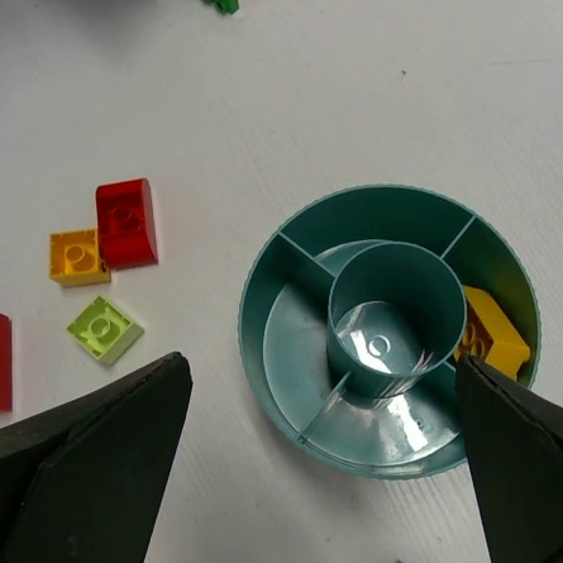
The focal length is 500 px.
Is there more horizontal room between the green lego at pixel 103,329 and the left edge of the photo than between it and the right edge? Return JSON.
Answer: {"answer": "no"}
Sorting detections by x ascending, would the green lego at pixel 103,329 come after or before an object sitting exactly at the image centre? Return JSON.
Answer: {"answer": "before"}
